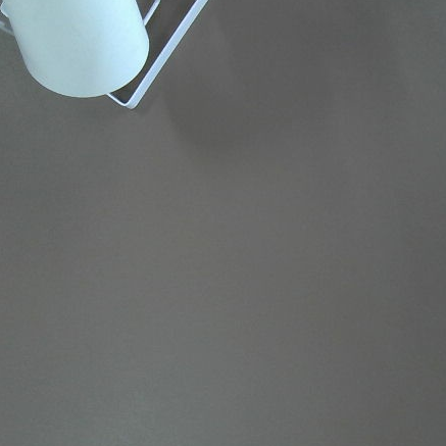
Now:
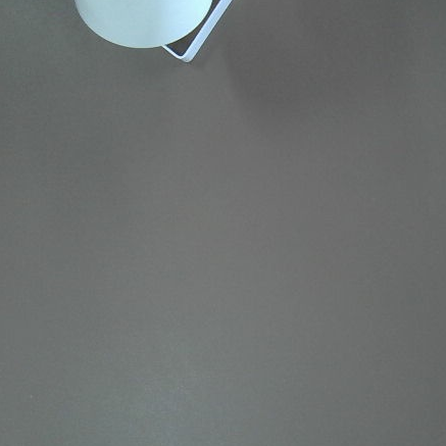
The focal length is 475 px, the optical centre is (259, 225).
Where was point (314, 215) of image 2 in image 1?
[252, 244]
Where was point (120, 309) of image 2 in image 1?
[71, 342]
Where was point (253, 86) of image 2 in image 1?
[192, 129]
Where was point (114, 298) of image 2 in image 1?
[65, 332]
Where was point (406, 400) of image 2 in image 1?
[345, 415]
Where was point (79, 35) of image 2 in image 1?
[30, 86]
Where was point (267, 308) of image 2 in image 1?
[212, 334]
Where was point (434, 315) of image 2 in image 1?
[365, 332]
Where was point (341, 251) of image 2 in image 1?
[278, 277]
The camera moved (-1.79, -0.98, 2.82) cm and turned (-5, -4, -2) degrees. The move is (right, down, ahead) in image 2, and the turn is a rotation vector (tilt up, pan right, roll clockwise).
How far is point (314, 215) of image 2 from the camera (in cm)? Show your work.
Match in image 1: (252, 244)
Lens distortion: small
Without the rotation = (252, 244) rotated by (5, 4, 2) degrees = (285, 203)
Disparity in x = 285 - 314 = -29 px
Pixels from centre = 285 - 259 = 26 px
Depth = (focal length × move right - pixels from centre × move ahead) / disparity = (475 × (-1.79) - 26 × 2.82) / (-29) = (-850.25 - 73.32) / (-29) = -923.57 / (-29) = 31.8 cm
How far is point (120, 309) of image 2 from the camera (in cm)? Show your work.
Match in image 1: (71, 342)
Lens distortion: small
Without the rotation = (71, 342) rotated by (5, 4, 2) degrees = (108, 291)
Disparity in y = 291 - 309 = -18 px
Pixels from centre = 291 - 225 = 66 px
Depth = (focal length × move down - pixels from centre × move ahead) / disparity = (475 × (-0.98) - 66 × 2.82) / (-18) = (-465.5 - 186.12) / (-18) = -651.62 / (-18) = 36.2 cm
